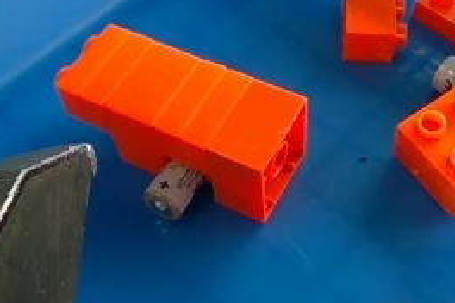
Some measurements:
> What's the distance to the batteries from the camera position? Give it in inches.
About 8.1 inches
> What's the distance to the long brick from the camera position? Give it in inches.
About 8.0 inches
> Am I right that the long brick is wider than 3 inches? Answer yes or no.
No
